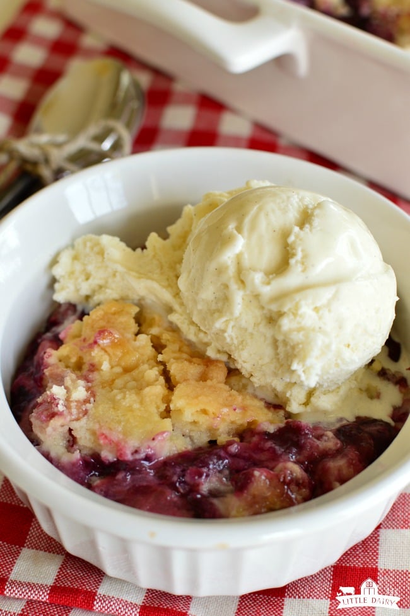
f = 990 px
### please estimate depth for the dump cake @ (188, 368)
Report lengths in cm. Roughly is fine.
Maybe 26 centimeters.

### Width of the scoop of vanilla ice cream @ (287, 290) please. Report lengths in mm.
55 millimeters wide.

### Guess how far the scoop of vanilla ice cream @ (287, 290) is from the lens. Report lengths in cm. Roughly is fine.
About 24 centimeters from the camera.

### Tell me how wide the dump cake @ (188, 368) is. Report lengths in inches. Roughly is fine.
Somewhere near 4 inches.

